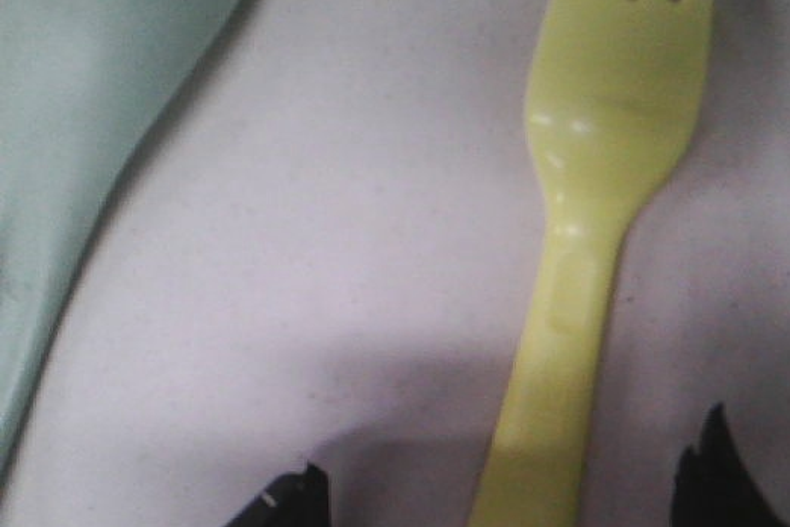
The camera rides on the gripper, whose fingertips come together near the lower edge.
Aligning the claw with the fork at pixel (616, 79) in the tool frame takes 0.7 in to the right and 2.6 in up.
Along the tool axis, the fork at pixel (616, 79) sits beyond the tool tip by 0.7 in.
